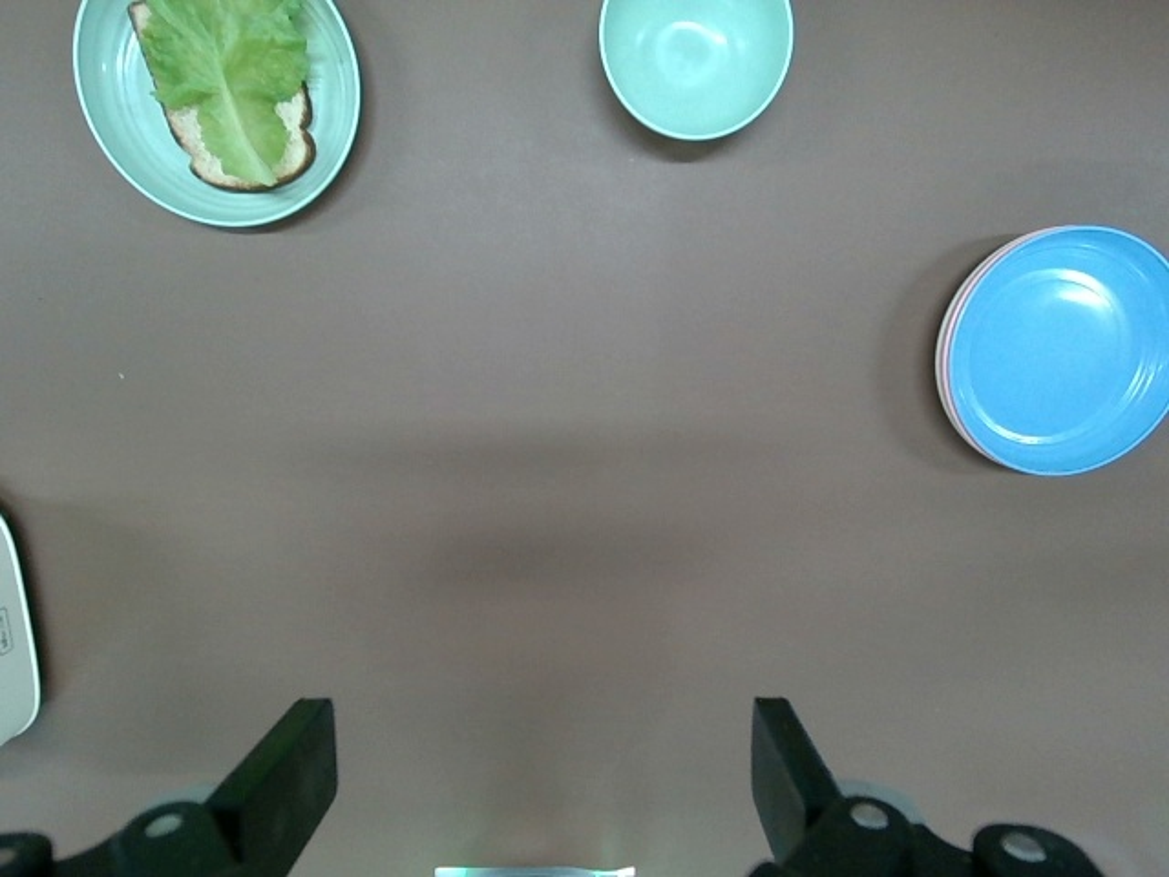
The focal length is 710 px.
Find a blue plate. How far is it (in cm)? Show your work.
Location: (1056, 373)
Edge pixels: (1057, 229), (1057, 474)
Size in pixels = 474 - 229 = 245 px
Real size ~ 19.8 cm
Depth = focal length * real size / size in pixels = 710 * 19.8 / 245 = 57.4 cm
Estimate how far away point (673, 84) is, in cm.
52.6
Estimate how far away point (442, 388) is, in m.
0.58
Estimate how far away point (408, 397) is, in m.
0.58
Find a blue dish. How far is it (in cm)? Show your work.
Location: (696, 68)
Edge pixels: (605, 70), (786, 70)
Size in pixels = 786 - 605 = 181 px
Real size ~ 12.8 cm
Depth = focal length * real size / size in pixels = 710 * 12.8 / 181 = 50.2 cm
